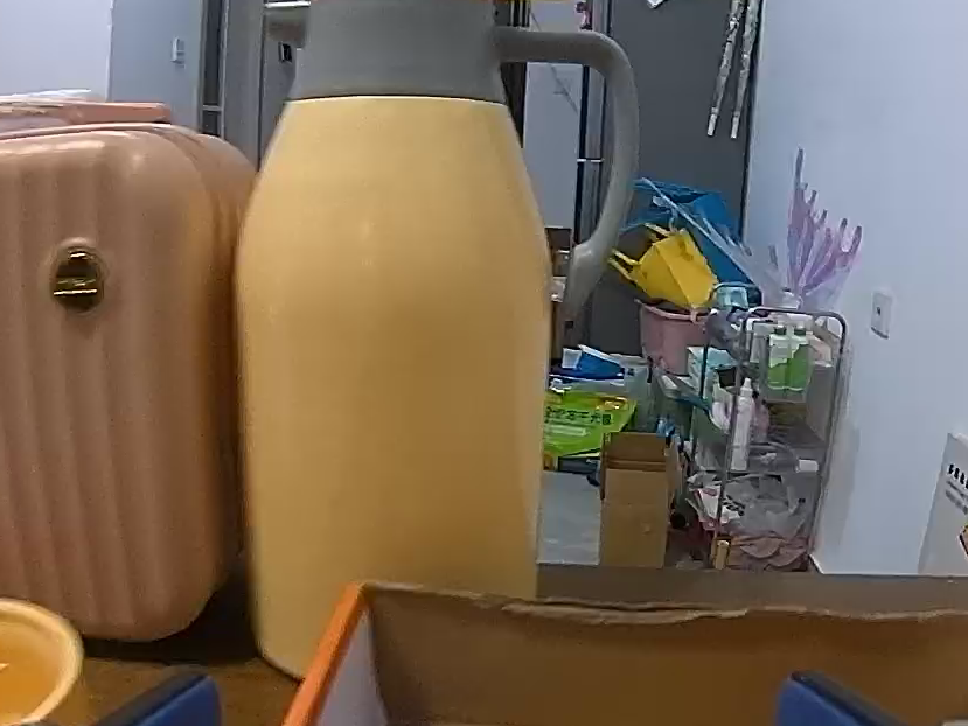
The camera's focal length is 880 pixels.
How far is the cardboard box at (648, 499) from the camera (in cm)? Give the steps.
Actual span ~ 17.3 cm
Endpoints: (602, 499), (673, 500)
Span in the image = sqrt((673 - 602)**2 + (500 - 499)**2) = 71 px
Depth = focal length * actual span / span in the image = 880 * 17.3 / 71 = 214.4 cm
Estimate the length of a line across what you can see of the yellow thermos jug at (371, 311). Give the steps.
Actual span ~ 13.4 cm
Endpoints: (237, 295), (550, 334)
Span in the image = sqrt((550 - 237)**2 + (334 - 295)**2) = 315 px
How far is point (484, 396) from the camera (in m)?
0.36
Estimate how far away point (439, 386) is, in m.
0.34
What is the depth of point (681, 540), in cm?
224.0
